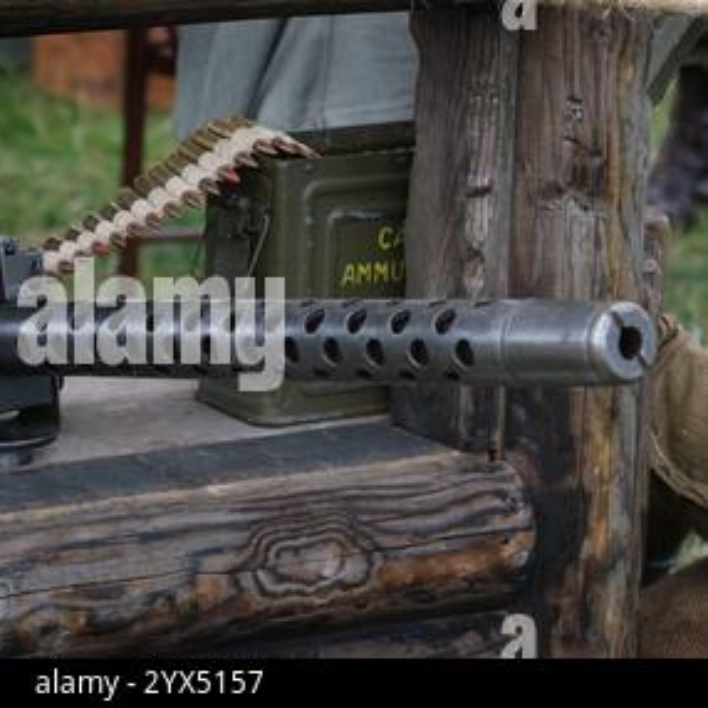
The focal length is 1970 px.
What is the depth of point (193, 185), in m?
2.637
